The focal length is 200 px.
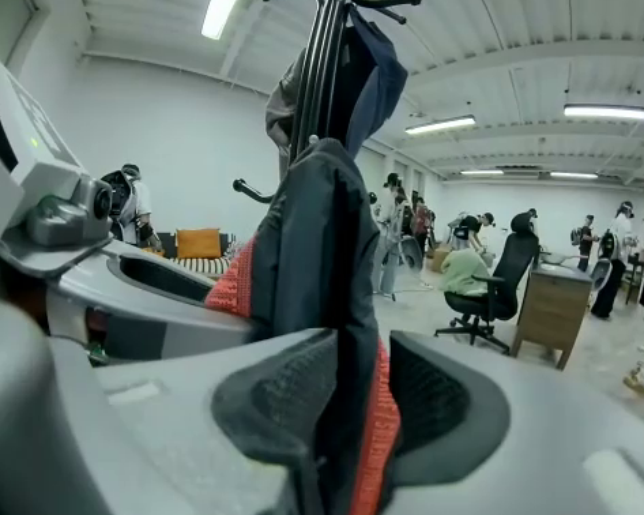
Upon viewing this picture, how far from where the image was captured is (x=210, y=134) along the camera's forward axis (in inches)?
92.85

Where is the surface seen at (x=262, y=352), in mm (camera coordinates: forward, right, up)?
(73, -22, -34)

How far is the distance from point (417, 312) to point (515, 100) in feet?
10.430

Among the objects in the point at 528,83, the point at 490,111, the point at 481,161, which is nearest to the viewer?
the point at 528,83

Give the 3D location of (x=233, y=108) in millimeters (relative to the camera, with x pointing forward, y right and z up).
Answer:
(2380, -1325, 2009)

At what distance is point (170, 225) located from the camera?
8.056ft

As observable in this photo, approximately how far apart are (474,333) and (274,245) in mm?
1990

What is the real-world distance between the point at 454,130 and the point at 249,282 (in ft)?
14.393

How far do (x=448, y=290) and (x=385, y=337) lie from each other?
68.9 centimetres

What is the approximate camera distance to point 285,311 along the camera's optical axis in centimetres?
10.0

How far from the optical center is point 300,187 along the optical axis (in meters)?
0.099

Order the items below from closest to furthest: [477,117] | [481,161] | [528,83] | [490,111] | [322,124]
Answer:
[322,124], [528,83], [490,111], [477,117], [481,161]

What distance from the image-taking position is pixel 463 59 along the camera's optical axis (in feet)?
4.064

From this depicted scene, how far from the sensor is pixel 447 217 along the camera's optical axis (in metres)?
4.230

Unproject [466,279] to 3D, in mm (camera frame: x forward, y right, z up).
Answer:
(1434, 1168, -219)

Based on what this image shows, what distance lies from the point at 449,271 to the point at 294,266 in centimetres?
187.9

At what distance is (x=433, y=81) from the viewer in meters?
1.595

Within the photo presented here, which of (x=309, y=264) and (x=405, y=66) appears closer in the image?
(x=309, y=264)

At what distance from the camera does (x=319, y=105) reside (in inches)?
7.96

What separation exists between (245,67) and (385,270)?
3.332 meters

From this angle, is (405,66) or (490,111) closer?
(405,66)

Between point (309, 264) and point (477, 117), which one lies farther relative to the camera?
point (477, 117)

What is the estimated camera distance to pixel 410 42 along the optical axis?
4.219 feet
